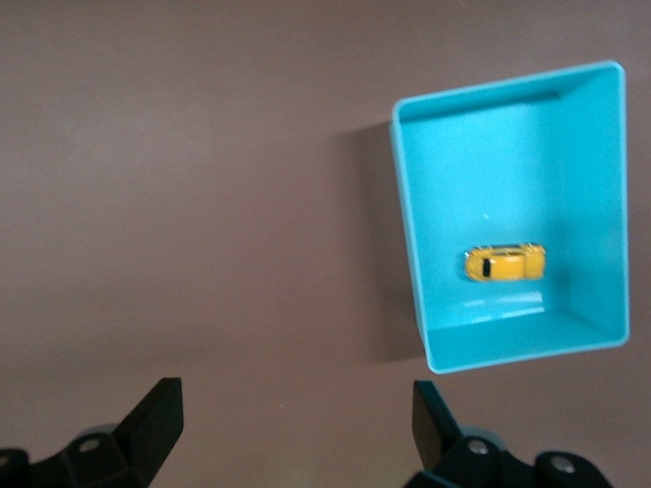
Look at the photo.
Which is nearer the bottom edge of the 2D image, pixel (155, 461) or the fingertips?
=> Pixel (155, 461) is closer to the bottom edge than the fingertips.
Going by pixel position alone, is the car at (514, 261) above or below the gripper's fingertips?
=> The car at (514, 261) appears above the gripper's fingertips in the 2D image.
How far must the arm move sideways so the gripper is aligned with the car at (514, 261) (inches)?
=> About 10.3 in to the right, I think.
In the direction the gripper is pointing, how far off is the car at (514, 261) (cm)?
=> 35.6 cm in the pointing direction.
